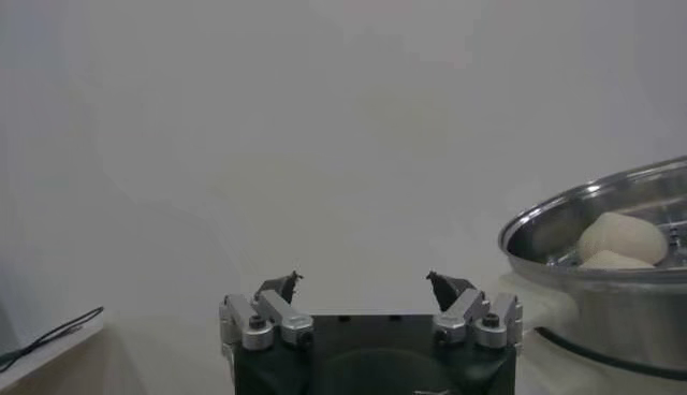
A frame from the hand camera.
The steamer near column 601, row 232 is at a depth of 37.1 cm.
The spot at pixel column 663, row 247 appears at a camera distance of 35.4 cm.
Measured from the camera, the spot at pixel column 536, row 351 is 29.9 cm away.
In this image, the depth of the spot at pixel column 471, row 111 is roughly 59.9 cm.
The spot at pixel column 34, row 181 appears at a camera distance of 63.1 cm.
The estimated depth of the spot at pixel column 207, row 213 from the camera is 62.7 cm.
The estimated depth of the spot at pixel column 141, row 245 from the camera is 63.8 cm.
